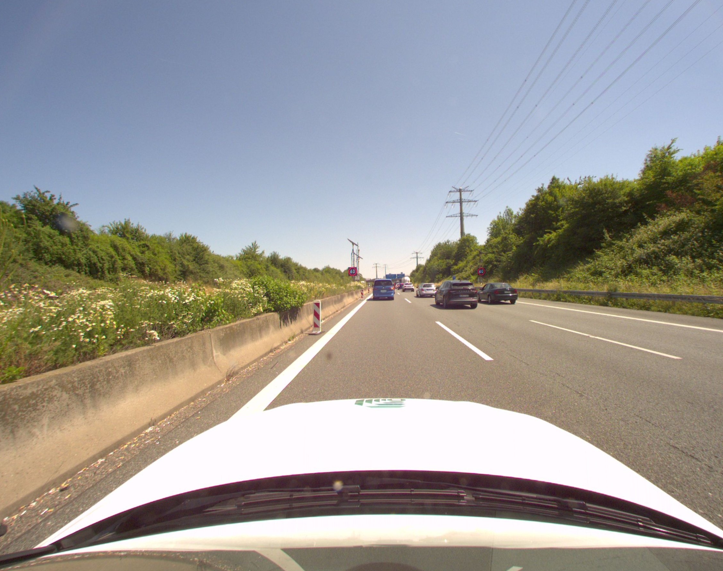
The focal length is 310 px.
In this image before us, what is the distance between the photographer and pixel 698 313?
1182cm

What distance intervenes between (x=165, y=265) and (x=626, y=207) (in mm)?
48408

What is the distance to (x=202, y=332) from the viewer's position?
492cm

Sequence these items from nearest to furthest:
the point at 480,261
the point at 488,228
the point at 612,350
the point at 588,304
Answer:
the point at 612,350 < the point at 588,304 < the point at 480,261 < the point at 488,228

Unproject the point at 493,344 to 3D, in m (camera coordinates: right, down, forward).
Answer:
(3.16, 1.38, 7.32)

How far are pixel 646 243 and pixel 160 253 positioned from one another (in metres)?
49.5

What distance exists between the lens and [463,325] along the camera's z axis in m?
10.5

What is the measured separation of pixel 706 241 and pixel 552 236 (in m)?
18.5

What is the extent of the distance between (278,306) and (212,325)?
2.97 meters

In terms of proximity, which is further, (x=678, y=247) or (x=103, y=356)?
(x=678, y=247)

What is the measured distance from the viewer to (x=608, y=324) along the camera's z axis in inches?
393

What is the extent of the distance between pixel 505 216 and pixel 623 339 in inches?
2382

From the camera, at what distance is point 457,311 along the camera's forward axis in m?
15.7

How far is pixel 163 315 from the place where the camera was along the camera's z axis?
16.0 feet

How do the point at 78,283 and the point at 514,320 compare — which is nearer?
the point at 514,320

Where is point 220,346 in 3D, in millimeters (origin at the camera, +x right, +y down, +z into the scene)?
(-2324, 998, 5328)

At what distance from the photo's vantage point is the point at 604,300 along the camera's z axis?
57.1ft

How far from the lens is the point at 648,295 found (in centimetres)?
1470

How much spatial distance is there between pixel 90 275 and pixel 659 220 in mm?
46304

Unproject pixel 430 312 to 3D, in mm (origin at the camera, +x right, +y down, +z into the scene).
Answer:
(3487, 1311, 15359)

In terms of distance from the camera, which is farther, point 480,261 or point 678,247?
point 480,261

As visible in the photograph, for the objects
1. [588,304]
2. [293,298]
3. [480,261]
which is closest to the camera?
[293,298]

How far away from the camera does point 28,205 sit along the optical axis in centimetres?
2733
